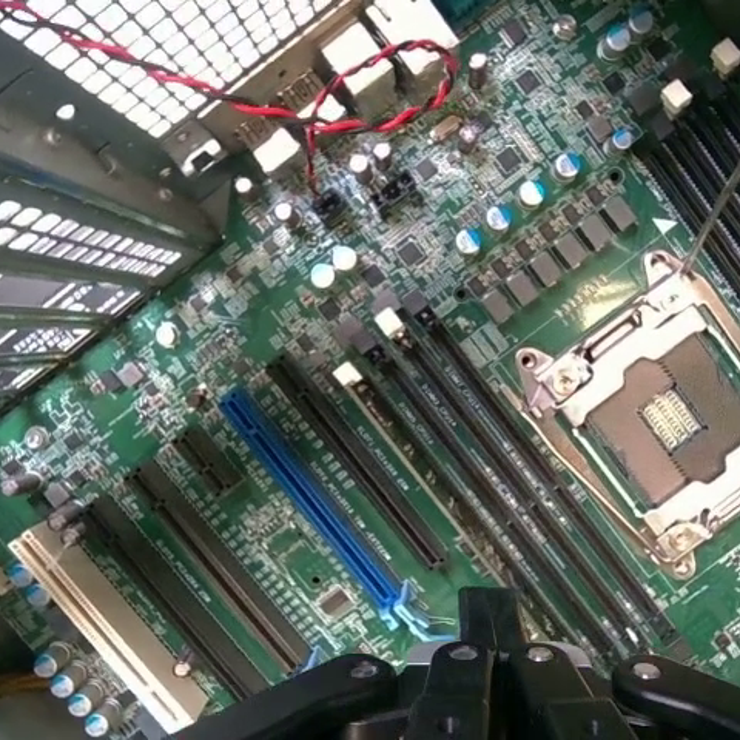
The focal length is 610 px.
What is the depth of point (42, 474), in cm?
21.1
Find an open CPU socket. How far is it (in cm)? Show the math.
Location: (666, 410)
Endpoints: (602, 328), (737, 514)
Apparent span = sqrt((737 - 602)^2 + (514 - 328)^2) = 230 px
True span ≈ 8.2 cm
Depth = focal length * true span / apparent span = 610 * 8.2 / 230 = 21.7 cm
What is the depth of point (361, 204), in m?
0.208
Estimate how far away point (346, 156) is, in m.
0.206
